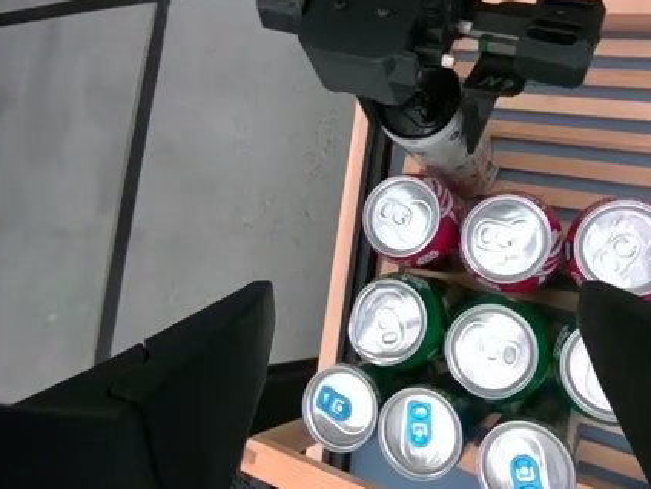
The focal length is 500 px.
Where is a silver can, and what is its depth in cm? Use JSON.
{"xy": [524, 457], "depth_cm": 26.3}
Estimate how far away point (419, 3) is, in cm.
20.4
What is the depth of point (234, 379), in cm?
8.4
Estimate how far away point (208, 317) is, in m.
0.09
